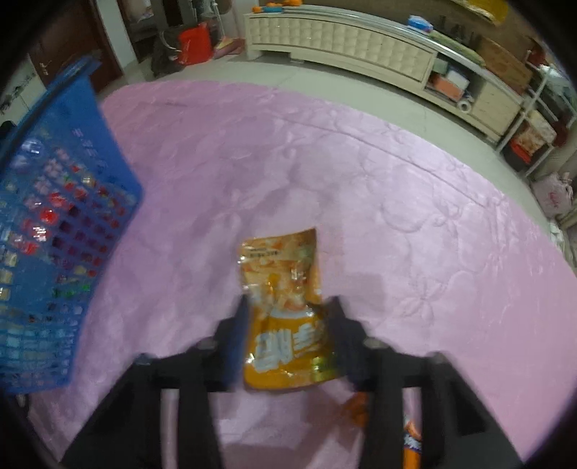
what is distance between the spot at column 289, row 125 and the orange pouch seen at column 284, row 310 160 mm
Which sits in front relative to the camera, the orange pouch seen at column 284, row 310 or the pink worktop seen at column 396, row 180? The orange pouch
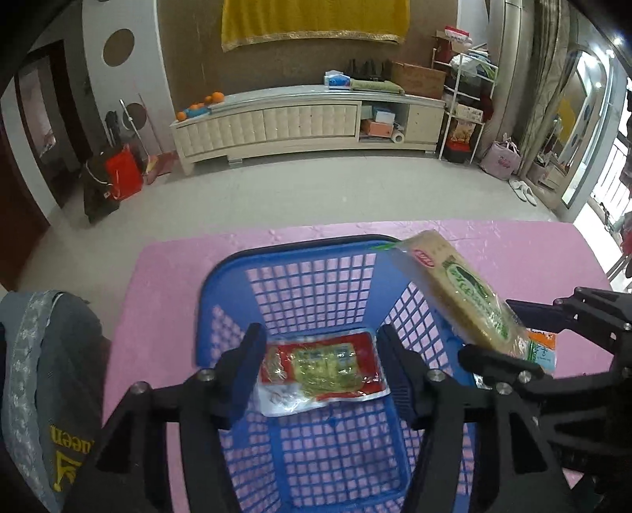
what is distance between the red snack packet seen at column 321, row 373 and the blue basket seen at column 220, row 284 145 mm
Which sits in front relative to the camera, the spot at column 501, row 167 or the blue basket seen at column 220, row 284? The blue basket seen at column 220, row 284
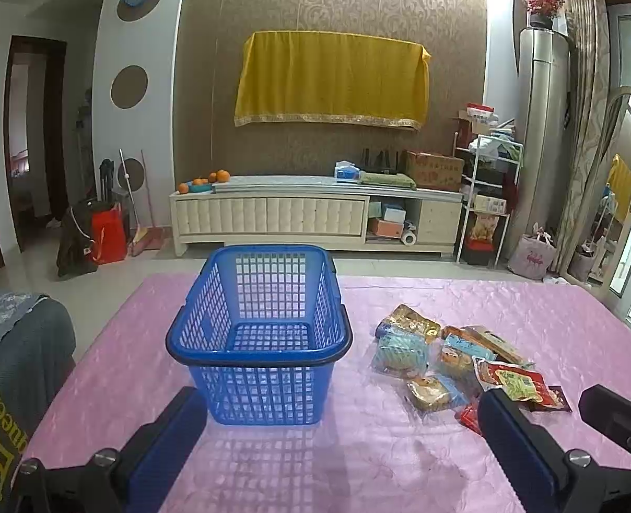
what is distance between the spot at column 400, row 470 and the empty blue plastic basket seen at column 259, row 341 285 mm
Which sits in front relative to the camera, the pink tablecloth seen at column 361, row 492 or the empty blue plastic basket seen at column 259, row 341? The pink tablecloth
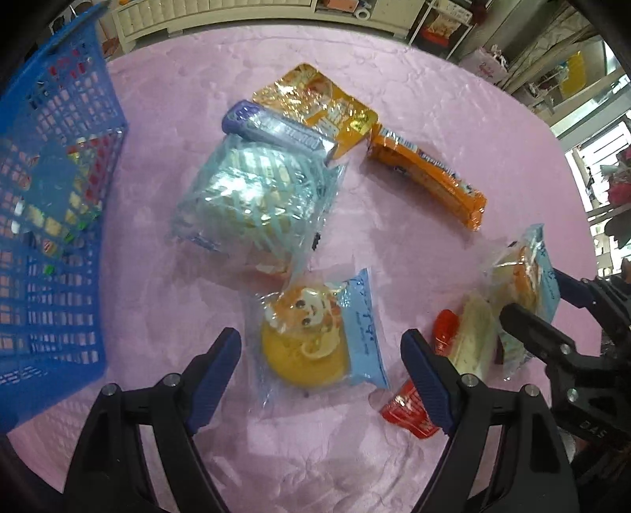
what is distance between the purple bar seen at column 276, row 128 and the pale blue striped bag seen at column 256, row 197 64 mm
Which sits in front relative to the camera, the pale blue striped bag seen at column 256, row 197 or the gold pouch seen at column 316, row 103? The pale blue striped bag
